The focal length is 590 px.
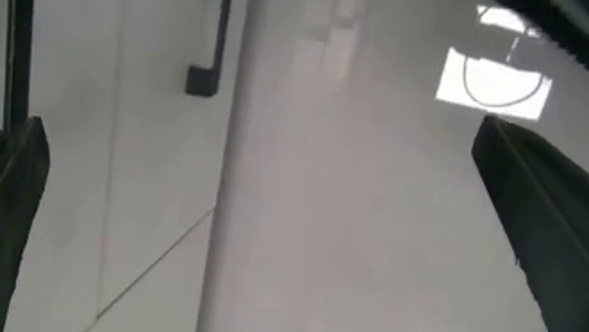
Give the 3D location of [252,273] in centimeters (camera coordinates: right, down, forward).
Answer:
(-4.9, 12.4, 67.3)

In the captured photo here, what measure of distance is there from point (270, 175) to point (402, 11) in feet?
0.704

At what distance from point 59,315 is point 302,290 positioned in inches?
16.22

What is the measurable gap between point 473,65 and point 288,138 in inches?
7.61

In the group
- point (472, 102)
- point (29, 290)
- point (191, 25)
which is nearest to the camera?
point (29, 290)

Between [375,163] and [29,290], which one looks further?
[375,163]

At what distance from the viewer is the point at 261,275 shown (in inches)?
26.54

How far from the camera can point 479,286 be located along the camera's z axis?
0.614 m

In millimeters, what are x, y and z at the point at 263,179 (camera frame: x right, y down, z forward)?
(-35, 15, 644)

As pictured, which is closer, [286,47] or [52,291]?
[52,291]

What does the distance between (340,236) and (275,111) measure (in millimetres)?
150

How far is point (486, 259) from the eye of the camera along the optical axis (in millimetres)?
606

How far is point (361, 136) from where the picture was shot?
1.993 feet

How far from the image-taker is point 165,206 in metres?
0.368

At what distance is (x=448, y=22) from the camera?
22.14 inches

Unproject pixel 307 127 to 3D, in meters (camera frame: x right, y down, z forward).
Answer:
(0.012, -0.039, 0.618)

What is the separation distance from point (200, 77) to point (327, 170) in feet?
0.928

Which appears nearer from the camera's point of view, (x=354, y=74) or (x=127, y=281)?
(x=127, y=281)

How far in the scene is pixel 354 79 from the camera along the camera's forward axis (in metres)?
0.596

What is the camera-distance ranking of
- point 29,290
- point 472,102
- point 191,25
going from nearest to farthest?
point 29,290, point 191,25, point 472,102

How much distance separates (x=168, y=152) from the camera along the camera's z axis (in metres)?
0.353

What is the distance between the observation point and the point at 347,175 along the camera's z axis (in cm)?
62.1

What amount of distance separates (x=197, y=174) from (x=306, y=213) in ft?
0.811
